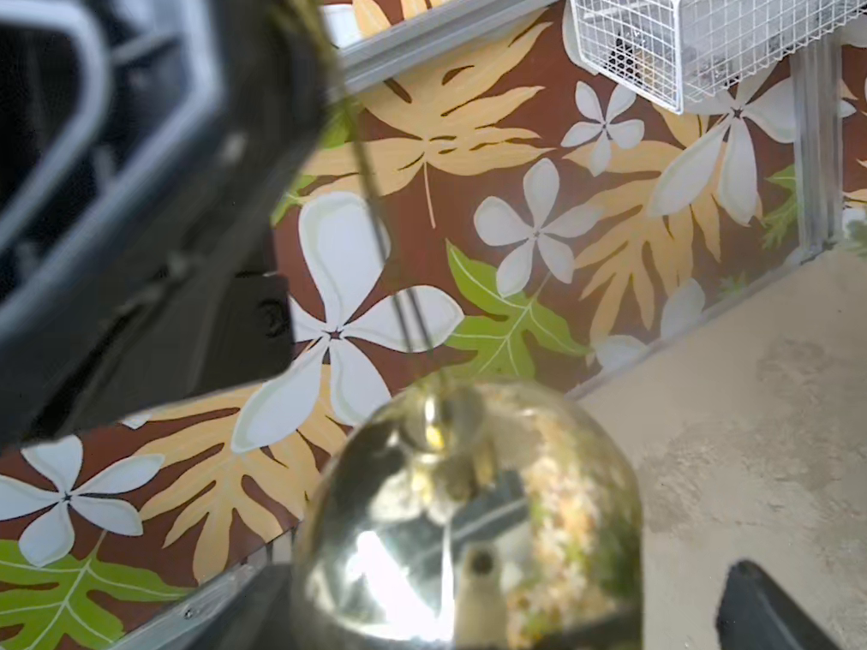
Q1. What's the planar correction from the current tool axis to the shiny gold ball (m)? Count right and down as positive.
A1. (-0.005, -0.026)

